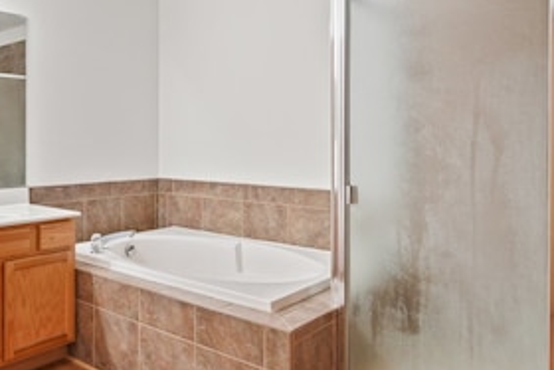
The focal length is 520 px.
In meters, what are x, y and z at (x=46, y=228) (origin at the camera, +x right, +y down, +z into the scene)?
(-1.23, 0.23, 2.61)

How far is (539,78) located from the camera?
2.07 meters

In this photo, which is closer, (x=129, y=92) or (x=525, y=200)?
(x=525, y=200)

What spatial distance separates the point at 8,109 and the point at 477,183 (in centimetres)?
245

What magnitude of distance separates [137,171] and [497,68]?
2.44 m

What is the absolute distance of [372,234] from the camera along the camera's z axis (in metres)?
2.43

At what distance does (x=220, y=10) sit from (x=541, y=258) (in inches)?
95.4

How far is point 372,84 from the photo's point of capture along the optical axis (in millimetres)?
2388

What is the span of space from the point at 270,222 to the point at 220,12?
1.47 m

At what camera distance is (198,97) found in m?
3.70

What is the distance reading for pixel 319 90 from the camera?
320 centimetres

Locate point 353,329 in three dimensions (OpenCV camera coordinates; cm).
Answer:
(30, 63, 249)

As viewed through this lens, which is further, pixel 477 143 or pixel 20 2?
pixel 20 2

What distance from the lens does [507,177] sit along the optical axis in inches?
84.6

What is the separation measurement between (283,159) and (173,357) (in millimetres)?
1420

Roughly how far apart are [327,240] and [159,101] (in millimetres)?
1657

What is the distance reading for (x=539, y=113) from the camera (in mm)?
2080

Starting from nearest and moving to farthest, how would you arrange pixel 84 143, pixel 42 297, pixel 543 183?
pixel 543 183 < pixel 42 297 < pixel 84 143

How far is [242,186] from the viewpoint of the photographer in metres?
3.53

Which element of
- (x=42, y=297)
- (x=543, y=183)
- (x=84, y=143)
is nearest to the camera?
(x=543, y=183)

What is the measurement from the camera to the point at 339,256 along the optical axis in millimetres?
2485

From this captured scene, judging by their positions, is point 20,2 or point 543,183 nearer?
point 543,183

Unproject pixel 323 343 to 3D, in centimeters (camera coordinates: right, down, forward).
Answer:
(16, 66, 236)
